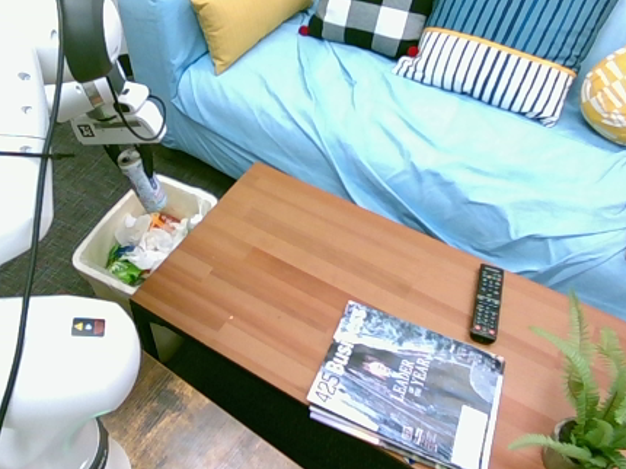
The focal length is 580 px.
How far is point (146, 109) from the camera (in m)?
1.08
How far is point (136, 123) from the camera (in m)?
1.10
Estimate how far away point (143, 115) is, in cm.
107.4
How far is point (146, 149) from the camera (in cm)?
117.2
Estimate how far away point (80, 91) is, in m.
0.95
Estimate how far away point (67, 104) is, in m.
0.95
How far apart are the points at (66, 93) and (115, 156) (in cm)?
26.9
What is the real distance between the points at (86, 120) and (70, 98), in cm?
19.5
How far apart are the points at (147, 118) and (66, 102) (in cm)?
17.5
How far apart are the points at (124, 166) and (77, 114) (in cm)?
25.2
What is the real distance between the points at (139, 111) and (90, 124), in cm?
13.0
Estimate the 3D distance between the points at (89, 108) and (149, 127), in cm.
14.2
